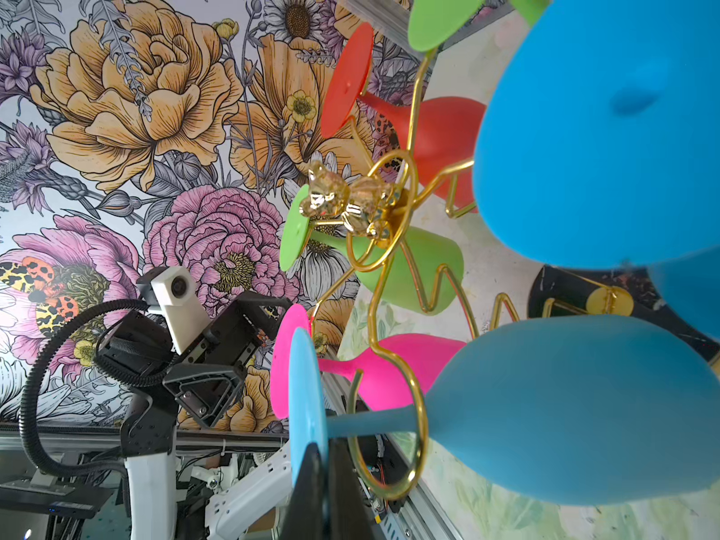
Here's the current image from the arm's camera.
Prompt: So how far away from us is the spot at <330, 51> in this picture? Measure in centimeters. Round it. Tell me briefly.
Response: The spot at <330, 51> has a depth from the camera of 67 cm.

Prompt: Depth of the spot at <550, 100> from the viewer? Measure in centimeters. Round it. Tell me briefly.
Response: The z-distance from the camera to the spot at <550, 100> is 9 cm.

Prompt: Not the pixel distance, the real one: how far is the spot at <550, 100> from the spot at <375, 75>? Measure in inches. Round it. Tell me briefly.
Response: The spot at <550, 100> and the spot at <375, 75> sit about 29 in from each other.

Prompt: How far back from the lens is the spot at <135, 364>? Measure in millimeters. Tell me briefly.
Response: The camera is separated from the spot at <135, 364> by 327 mm.

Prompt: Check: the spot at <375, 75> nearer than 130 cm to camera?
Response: yes

